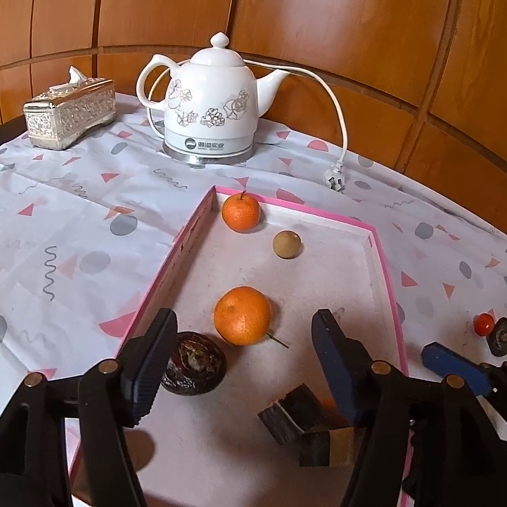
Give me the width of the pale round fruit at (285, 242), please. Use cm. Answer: Probably around 2.8 cm.
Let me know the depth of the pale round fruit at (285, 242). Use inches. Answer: It's 9.7 in away.
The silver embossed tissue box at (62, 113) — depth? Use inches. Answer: Depth: 13.8 in.
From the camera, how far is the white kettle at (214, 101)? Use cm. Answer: I'd say 32.8 cm.
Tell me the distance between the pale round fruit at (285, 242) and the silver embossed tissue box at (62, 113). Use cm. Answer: Best guess: 42.3 cm.
